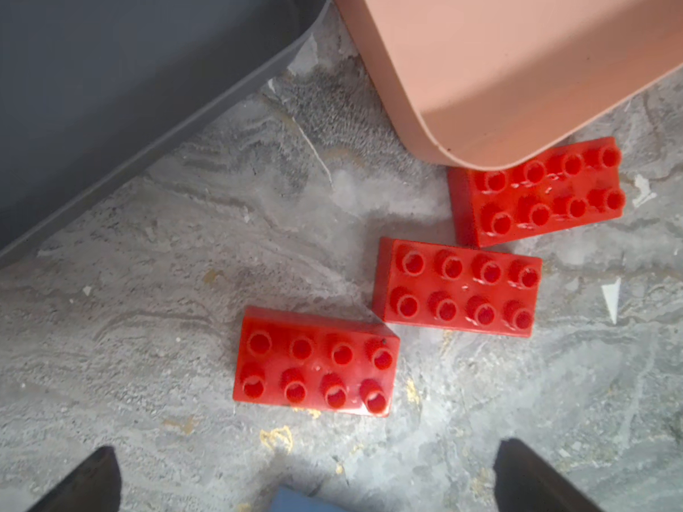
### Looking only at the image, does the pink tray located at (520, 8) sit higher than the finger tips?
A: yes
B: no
A: yes

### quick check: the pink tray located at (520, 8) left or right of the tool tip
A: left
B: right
B: right

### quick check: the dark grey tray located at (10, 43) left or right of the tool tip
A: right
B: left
B: left

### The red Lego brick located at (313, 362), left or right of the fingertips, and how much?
Right by 0.004 m.

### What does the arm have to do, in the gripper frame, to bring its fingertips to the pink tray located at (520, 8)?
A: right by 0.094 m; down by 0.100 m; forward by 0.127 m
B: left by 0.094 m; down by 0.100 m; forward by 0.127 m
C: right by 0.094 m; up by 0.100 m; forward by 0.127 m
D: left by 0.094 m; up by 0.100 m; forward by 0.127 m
C: right by 0.094 m; up by 0.100 m; forward by 0.127 m

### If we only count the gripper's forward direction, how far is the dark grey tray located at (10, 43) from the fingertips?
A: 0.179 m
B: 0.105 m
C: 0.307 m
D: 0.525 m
B: 0.105 m

